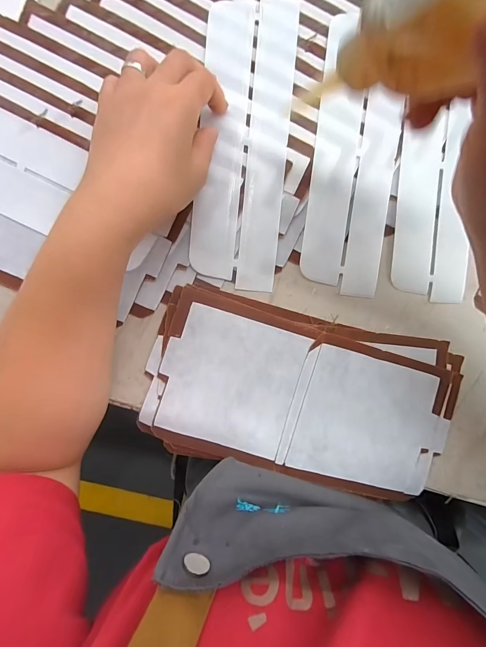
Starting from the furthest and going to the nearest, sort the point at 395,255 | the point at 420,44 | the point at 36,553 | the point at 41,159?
the point at 395,255, the point at 41,159, the point at 36,553, the point at 420,44

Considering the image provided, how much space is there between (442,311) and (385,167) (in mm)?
135

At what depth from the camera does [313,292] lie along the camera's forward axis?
0.894ft

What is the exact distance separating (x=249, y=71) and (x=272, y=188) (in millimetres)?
90

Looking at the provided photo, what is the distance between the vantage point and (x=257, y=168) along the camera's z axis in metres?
0.252

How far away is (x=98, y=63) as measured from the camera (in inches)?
9.48

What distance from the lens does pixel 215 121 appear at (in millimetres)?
247

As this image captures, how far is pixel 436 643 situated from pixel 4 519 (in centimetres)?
22.9

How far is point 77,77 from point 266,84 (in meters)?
0.142

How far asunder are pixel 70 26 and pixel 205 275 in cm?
20.9

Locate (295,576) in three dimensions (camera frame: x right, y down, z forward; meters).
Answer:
(0.030, 0.141, 0.182)

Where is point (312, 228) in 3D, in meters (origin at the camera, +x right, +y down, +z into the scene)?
(0.057, -0.078, 0.262)

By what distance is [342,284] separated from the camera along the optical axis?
0.273m

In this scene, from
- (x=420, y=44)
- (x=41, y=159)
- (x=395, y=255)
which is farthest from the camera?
(x=395, y=255)

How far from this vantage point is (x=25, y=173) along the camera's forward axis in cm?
23.8

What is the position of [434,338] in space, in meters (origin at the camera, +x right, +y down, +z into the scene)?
(0.172, 0.013, 0.288)

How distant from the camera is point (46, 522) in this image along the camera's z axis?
0.192 meters

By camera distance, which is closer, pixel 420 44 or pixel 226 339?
pixel 420 44

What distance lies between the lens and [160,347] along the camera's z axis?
0.258 metres

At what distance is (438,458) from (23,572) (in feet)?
1.023

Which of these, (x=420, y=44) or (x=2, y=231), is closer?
(x=420, y=44)

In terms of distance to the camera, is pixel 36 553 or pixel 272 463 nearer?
pixel 36 553

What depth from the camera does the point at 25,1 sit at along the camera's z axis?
235mm
